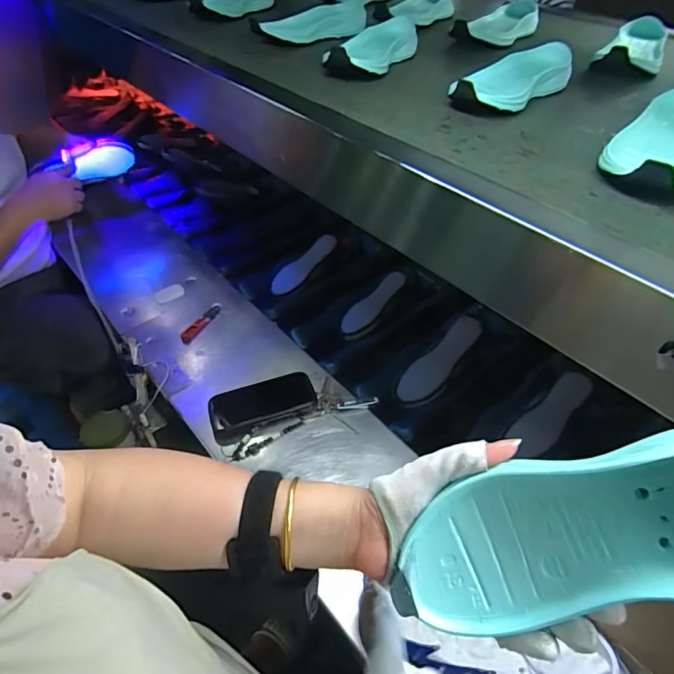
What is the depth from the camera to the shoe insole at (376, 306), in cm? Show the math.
Edges: (342, 332), (405, 276)
Actual span across the view ≈ 17.6 cm
Span in the image = √((405 − 342)² + (332 − 276)²) = 84 px
Focal length ≈ 450 px
Distance = focal length × actual span / span in the image = 450 × 17.6 / 84 = 94.3 cm
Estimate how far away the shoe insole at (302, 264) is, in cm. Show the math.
Edges: (272, 293), (335, 237)
Actual span across the view ≈ 18.7 cm
Span in the image = √((335 − 272)² + (293 − 237)²) = 84 px
Distance = focal length × actual span / span in the image = 450 × 18.7 / 84 = 100.2 cm
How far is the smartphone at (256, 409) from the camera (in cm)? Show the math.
Edges: (210, 423), (315, 392)
Actual span across the view ≈ 17.6 cm
Span in the image = √((315 − 210)² + (423 − 392)²) = 109 px
Distance = focal length × actual span / span in the image = 450 × 17.6 / 109 = 72.7 cm
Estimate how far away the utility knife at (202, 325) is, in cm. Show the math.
Edges: (181, 341), (220, 304)
Actual span across the view ≈ 10.2 cm
Span in the image = √((220 − 181)² + (341 − 304)²) = 54 px
Distance = focal length × actual span / span in the image = 450 × 10.2 / 54 = 85.0 cm
